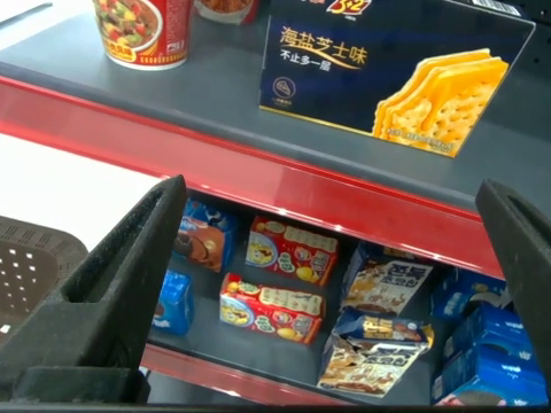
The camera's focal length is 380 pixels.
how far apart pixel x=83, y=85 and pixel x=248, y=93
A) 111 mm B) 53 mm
A

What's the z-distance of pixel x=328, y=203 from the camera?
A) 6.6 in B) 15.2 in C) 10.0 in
C

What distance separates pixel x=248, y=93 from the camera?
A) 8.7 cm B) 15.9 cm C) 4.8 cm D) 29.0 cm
D

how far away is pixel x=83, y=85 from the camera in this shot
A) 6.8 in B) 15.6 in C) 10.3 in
C

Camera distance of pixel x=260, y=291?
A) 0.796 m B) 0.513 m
B

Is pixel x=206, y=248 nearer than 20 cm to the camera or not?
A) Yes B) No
B

